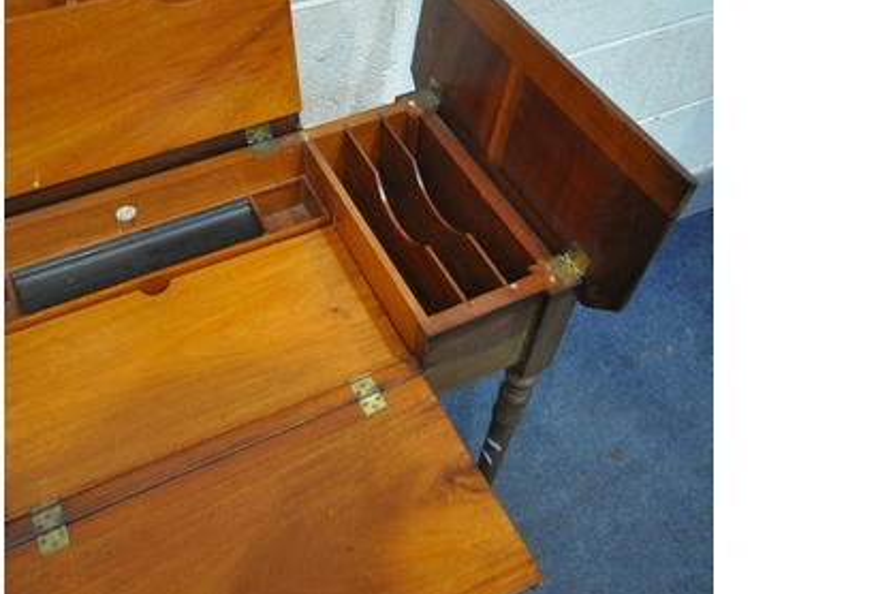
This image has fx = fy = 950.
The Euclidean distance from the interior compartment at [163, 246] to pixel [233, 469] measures two hundred fifty-five millimetres.
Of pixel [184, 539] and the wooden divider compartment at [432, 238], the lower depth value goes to pixel [184, 539].
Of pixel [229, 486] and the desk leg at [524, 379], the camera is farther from the desk leg at [524, 379].
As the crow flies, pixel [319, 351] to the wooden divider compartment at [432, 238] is one hundred eighty-seven millimetres.
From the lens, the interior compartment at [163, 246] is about nine hundred twenty millimetres away.
